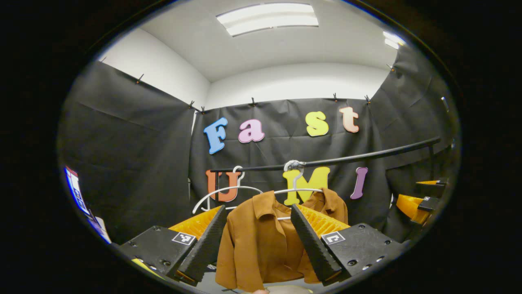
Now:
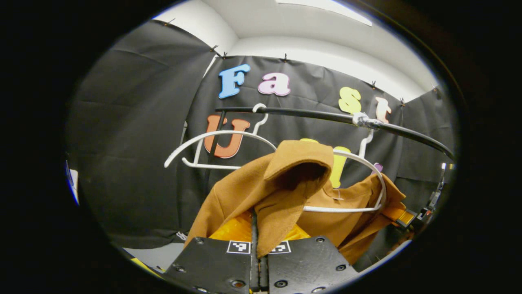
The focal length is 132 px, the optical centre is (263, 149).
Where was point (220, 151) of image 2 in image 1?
[223, 197]
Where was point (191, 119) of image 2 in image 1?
[192, 175]
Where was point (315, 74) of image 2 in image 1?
[281, 110]
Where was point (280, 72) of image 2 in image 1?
[252, 118]
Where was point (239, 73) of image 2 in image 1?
[220, 128]
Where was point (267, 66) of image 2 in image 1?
[240, 114]
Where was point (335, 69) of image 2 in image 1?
[297, 98]
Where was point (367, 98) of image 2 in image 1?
[332, 113]
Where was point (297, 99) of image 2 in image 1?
[271, 140]
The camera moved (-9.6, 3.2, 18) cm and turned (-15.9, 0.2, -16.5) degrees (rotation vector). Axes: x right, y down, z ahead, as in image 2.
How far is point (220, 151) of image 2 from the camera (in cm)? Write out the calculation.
Same point in image 1: (223, 197)
Lens distortion: too large to triangulate
Estimated depth ≈ 78.5 cm
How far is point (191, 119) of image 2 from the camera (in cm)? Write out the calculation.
Same point in image 1: (192, 175)
Lens distortion: too large to triangulate
Estimated depth ≈ 84.3 cm
